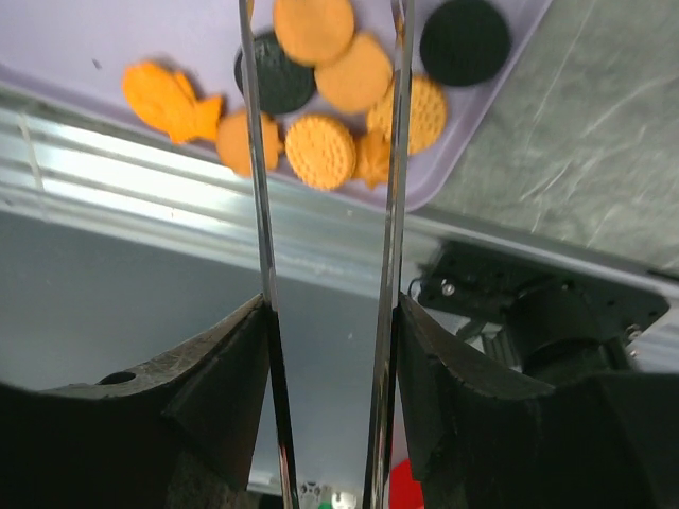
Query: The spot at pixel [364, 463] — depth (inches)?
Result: The camera sees the spot at pixel [364, 463] at a depth of 22.6 in.
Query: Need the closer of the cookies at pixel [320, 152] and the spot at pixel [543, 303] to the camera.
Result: Comparing the cookies at pixel [320, 152] with the spot at pixel [543, 303], the nearer to the camera is the cookies at pixel [320, 152].
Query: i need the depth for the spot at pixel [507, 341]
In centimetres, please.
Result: The spot at pixel [507, 341] lies at roughly 38.4 cm from the camera.
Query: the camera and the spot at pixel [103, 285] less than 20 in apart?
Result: Yes
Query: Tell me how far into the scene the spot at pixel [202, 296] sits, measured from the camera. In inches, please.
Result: The distance between the lens and the spot at pixel [202, 296] is 14.6 in.
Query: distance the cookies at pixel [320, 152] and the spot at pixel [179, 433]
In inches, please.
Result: The cookies at pixel [320, 152] and the spot at pixel [179, 433] are 8.1 in apart.
